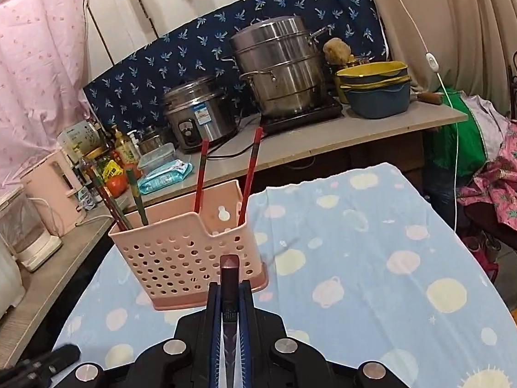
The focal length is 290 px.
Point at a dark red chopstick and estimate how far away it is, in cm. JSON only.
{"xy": [258, 132], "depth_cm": 34.0}
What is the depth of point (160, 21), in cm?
111.5
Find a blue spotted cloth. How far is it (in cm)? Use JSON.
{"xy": [370, 276], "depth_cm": 33.5}
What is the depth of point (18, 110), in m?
0.86
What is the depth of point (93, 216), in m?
0.83
